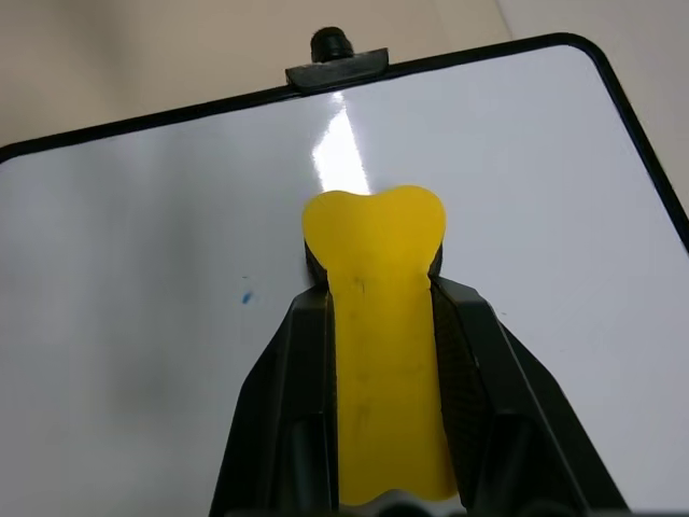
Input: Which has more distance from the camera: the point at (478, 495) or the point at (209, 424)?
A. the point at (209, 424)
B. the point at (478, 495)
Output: A. the point at (209, 424)
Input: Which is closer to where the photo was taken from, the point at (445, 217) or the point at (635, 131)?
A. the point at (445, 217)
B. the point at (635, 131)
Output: A. the point at (445, 217)
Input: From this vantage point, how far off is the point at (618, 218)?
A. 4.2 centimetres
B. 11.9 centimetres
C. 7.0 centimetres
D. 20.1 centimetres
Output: B. 11.9 centimetres
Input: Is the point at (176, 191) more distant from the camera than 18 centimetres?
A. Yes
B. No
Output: B. No
